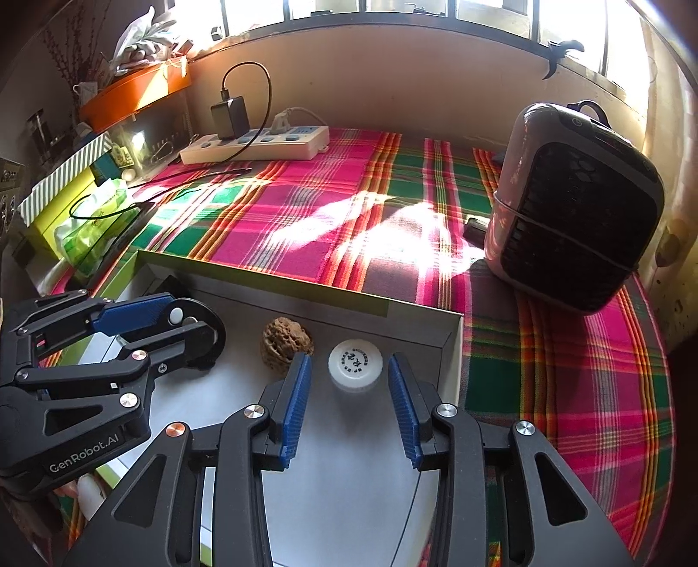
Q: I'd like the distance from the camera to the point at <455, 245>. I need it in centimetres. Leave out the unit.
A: 20.3
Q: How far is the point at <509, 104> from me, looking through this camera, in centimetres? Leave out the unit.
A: 28.8
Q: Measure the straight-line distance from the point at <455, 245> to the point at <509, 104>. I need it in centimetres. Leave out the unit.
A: 32.2
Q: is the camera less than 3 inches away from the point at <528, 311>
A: no
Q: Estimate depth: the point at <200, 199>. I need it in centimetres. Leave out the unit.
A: 27.4
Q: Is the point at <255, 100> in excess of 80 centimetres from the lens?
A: no
